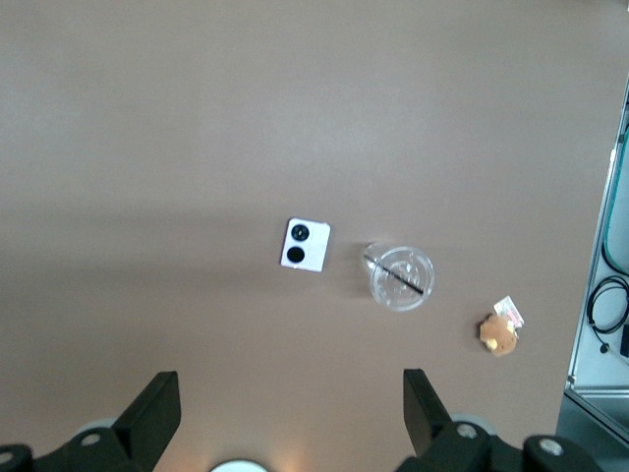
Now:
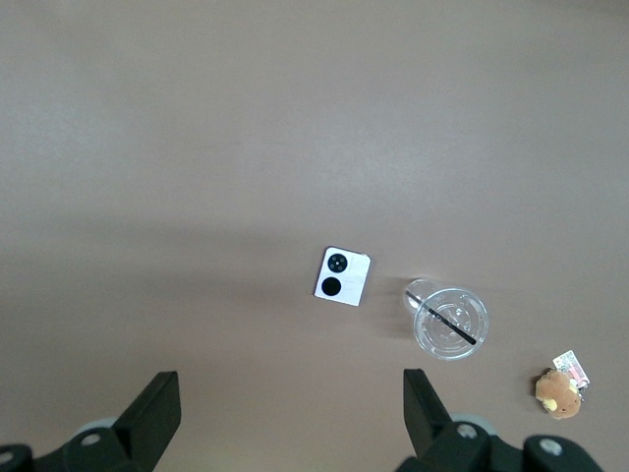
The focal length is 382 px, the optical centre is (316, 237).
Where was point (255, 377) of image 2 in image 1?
[230, 343]
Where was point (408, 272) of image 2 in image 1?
[364, 237]
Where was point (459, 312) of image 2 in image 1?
[409, 268]
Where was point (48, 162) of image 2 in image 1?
[6, 151]
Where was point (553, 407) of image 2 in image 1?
[494, 346]
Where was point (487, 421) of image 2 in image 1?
[440, 363]
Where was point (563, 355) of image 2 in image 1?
[502, 301]
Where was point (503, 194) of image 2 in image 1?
[446, 161]
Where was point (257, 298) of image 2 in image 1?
[227, 270]
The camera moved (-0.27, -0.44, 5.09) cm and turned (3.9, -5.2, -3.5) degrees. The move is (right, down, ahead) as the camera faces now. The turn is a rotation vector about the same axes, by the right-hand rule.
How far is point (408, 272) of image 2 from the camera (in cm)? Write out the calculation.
Same point in image 1: (364, 237)
Lens distortion: small
Corrected for the turn = (364, 237) rotated by (-3.9, 5.2, 3.5) degrees = (399, 267)
Disparity in x = 399 - 408 = -9 px, too small to triangulate
Depth ≈ 62.3 cm
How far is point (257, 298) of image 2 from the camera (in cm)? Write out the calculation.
Same point in image 1: (227, 270)
Lens distortion: small
Corrected for the turn = (227, 270) rotated by (-3.9, 5.2, 3.5) degrees = (260, 291)
Disparity in y = 291 - 298 = -7 px, too small to triangulate
Depth ≈ 62.9 cm
